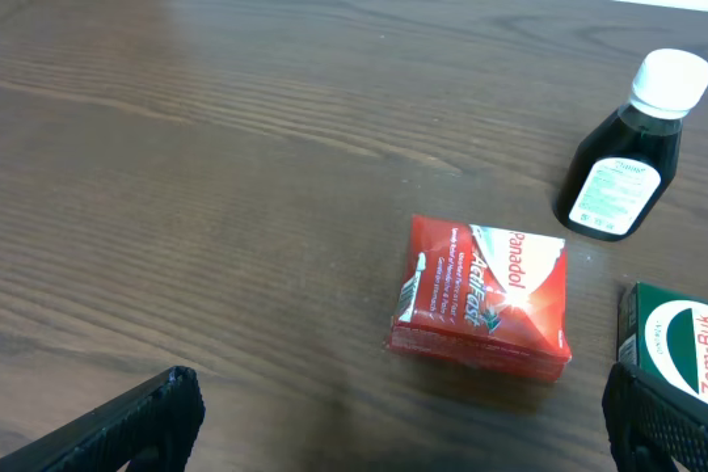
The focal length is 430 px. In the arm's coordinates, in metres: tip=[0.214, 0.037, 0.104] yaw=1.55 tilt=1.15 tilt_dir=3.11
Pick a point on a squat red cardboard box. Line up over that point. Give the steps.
Squat red cardboard box: pixel (477, 316)
Spot straight below the gripper: below the picture
Gap right in the picture: about 0.043 m
Gap up in the picture: about 0.065 m
Picture right, in the arm's axes = (cos(yaw), sin(yaw)) = (cos(1.55), sin(1.55)) = (0.021, 1.000)
Picture up, in the arm's axes = (-sin(yaw), cos(yaw)) = (-1.000, 0.021)
Move = gap right * picture right + gap up * picture up = 0.043 * (0.021, 1.000) + 0.065 * (-1.000, 0.021) = (-0.064, 0.044) m
New position = tip + move = (0.214, 0.037) + (-0.064, 0.044) = (0.150, 0.081) m
Distance to move = sqrt((-0.064)^2 + 0.044^2) = 0.078 m
Lined up already (within 0.02 m)? 0.078 >= 0.02, so no
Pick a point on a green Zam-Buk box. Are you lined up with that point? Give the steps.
Green Zam-Buk box: pixel (694, 341)
Spot straight below the gripper: below the picture
Gap right in the picture: about 0.147 m
Gap up in the picture: about 0.056 m
Picture right, in the arm's axes = (cos(yaw), sin(yaw)) = (cos(1.55), sin(1.55)) = (0.021, 1.000)
Picture up, in the arm's axes = (-sin(yaw), cos(yaw)) = (-1.000, 0.021)
Move = gap right * picture right + gap up * picture up = 0.147 * (0.021, 1.000) + 0.056 * (-1.000, 0.021) = (-0.053, 0.148) m
New position = tip + move = (0.214, 0.037) + (-0.053, 0.148) = (0.161, 0.185) m
Distance to move = sqrt((-0.053)^2 + 0.148^2) = 0.157 m
Lined up (within 0.02 m)? 0.157 >= 0.02, so no
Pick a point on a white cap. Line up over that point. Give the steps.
White cap: pixel (673, 78)
Spot straight below the gripper: below the picture
Gap right in the picture: about 0.131 m
Gap up in the picture: about 0.148 m
Picture right, in the arm's axes = (cos(yaw), sin(yaw)) = (cos(1.55), sin(1.55)) = (0.021, 1.000)
Picture up, in the arm's axes = (-sin(yaw), cos(yaw)) = (-1.000, 0.021)
Move = gap right * picture right + gap up * picture up = 0.131 * (0.021, 1.000) + 0.148 * (-1.000, 0.021) = (-0.145, 0.134) m
New position = tip + move = (0.214, 0.037) + (-0.145, 0.134) = (0.069, 0.171) m
Distance to move = sqrt((-0.145)^2 + 0.134^2) = 0.197 m
Lined up already (within 0.02 m)? 0.197 >= 0.02, so no
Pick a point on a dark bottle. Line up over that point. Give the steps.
Dark bottle: pixel (620, 175)
Spot straight below the gripper: below the picture
Gap right in the picture: about 0.126 m
Gap up in the picture: about 0.140 m
Picture right, in the arm's axes = (cos(yaw), sin(yaw)) = (cos(1.55), sin(1.55)) = (0.021, 1.000)
Picture up, in the arm's axes = (-sin(yaw), cos(yaw)) = (-1.000, 0.021)
Move = gap right * picture right + gap up * picture up = 0.126 * (0.021, 1.000) + 0.140 * (-1.000, 0.021) = (-0.137, 0.129) m
New position = tip + move = (0.214, 0.037) + (-0.137, 0.129) = (0.077, 0.166) m
Distance to move = sqrt((-0.137)^2 + 0.129^2) = 0.188 m
Lined up already (within 0.02 m)? 0.188 >= 0.02, so no
